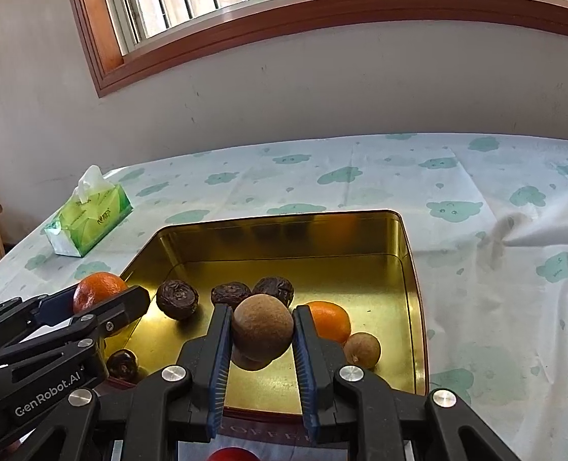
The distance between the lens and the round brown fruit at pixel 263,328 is 105 millimeters.
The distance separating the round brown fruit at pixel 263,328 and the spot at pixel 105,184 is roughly 441 millimeters.
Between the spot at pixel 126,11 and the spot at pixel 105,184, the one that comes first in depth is the spot at pixel 105,184.
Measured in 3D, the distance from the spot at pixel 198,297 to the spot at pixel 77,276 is 221 millimeters.
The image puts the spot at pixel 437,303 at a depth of 220 millimeters.
